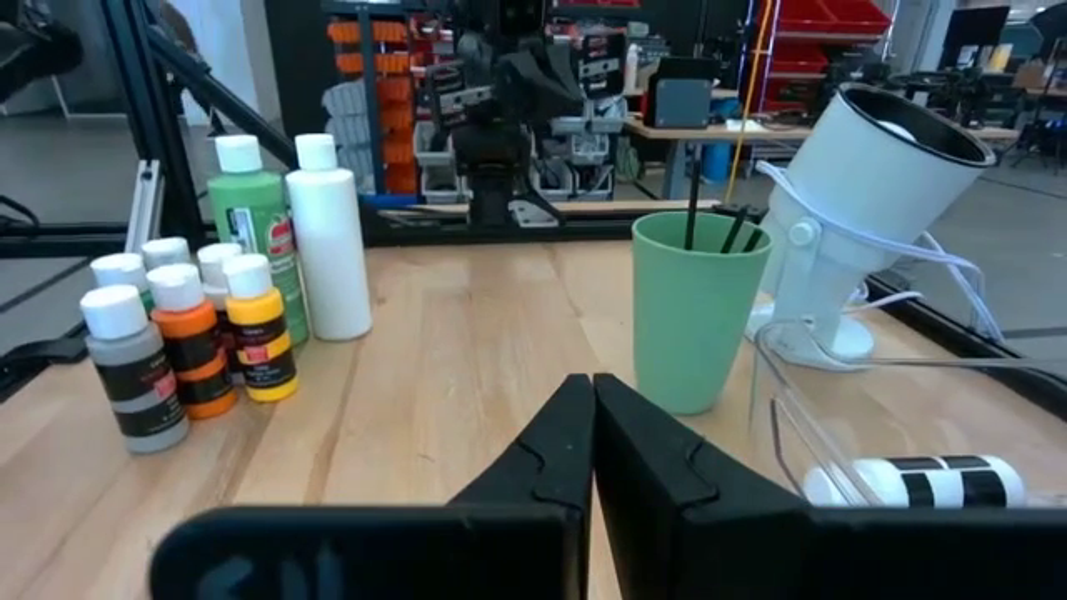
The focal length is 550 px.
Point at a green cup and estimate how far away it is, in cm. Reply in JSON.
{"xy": [694, 284], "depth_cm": 31.6}
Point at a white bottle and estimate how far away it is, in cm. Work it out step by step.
Location: (320, 184)
Opposite edges: (312, 135), (347, 338)
Size in pixels = sqrt((347 - 312)**2 + (338 - 135)**2) = 206 px
Actual size ~ 16.1 cm
Distance from the camera = focal length * actual size / size in pixels = 550 * 16.1 / 206 = 43.0 cm
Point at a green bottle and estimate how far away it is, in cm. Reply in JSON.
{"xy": [245, 190], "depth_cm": 37.9}
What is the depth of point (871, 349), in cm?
44.2
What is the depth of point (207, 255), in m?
0.357
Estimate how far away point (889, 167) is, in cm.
34.3
